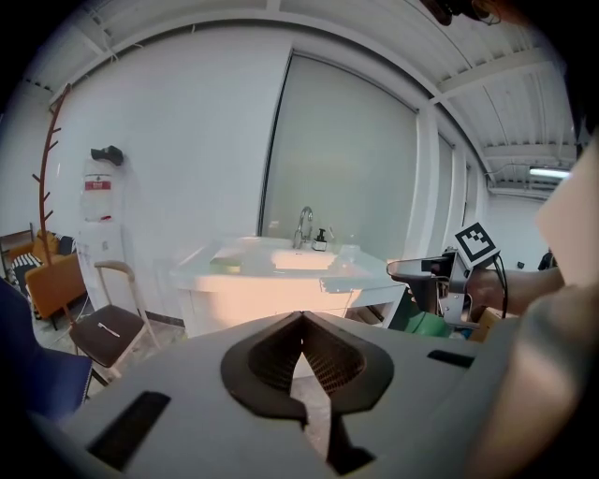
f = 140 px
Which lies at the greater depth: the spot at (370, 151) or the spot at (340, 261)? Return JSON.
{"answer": "spot at (370, 151)"}
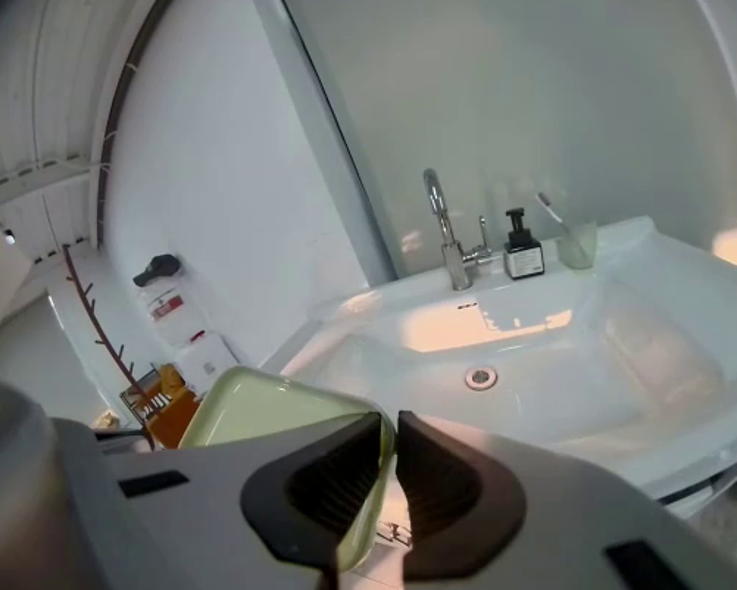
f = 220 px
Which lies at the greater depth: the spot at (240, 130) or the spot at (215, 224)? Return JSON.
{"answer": "spot at (215, 224)"}
